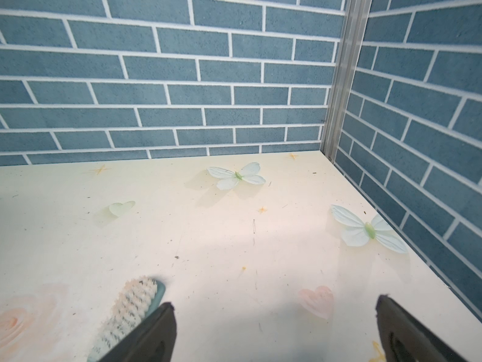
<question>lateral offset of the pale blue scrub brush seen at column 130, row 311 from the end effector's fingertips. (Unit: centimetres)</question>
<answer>13.2 cm left</answer>
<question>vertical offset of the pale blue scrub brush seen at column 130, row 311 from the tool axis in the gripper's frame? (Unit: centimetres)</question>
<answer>9.5 cm down</answer>
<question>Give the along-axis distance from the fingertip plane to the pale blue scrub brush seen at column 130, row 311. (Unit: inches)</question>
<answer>~2.4 in</answer>
